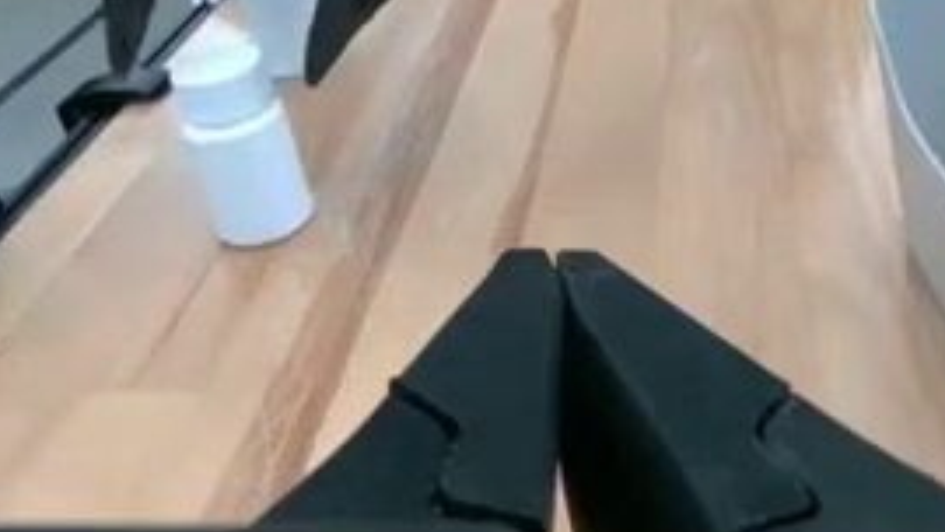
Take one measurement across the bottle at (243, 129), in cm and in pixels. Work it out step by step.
Actual size ≈ 3.5 cm
Edge pixels: (191, 148), (283, 116)
Size in the image = sqrt((283 - 191)^2 + (148 - 116)^2) = 97 px
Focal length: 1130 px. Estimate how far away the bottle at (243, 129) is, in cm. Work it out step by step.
Depth = focal length * actual size / size in the image = 1130 * 3.5 / 97 = 40.8 cm
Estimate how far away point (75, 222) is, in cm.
48.3
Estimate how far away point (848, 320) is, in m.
0.330
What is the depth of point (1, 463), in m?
0.351
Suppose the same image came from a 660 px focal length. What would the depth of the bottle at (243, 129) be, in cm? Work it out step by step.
Depth = focal length * actual size / size in the image = 660 * 3.5 / 97 = 23.8 cm
